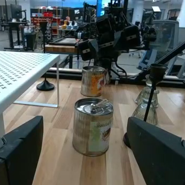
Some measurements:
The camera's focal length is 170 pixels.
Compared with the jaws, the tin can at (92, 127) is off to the right.
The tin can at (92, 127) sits 306 mm from the camera.
